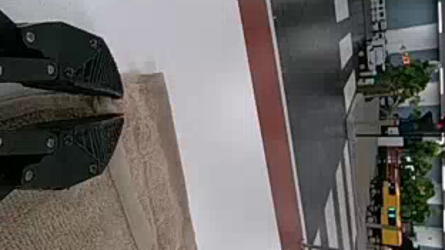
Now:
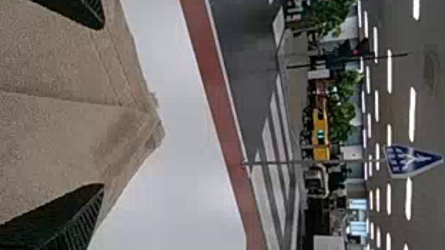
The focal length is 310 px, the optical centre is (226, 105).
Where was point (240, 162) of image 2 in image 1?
[298, 240]
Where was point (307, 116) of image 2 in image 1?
[375, 188]
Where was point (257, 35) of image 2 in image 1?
[326, 98]
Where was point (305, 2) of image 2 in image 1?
[380, 66]
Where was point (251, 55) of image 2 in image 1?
[319, 122]
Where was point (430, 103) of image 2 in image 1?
out of view
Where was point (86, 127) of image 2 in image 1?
out of view
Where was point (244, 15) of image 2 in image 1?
[315, 81]
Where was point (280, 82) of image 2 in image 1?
[348, 149]
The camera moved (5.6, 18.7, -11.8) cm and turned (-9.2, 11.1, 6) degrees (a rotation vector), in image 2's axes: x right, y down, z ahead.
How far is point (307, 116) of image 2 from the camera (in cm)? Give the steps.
Match in image 1: (375, 188)
Lens distortion: small
With the camera's turn undone = (375, 188) rotated by (9.2, -11.1, -6) degrees = (308, 121)
Parallax in y = 121 - 116 = 5 px, too small to triangulate
Estimated depth: about 1001.1 cm
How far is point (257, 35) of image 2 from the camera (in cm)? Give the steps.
Match in image 1: (326, 98)
Lens distortion: small
With the camera's turn undone = (326, 98) rotated by (9.2, -11.1, -6) degrees = (260, 42)
Parallax in y = 42 - 35 = 7 px, too small to triangulate
Estimated depth: about 516.4 cm
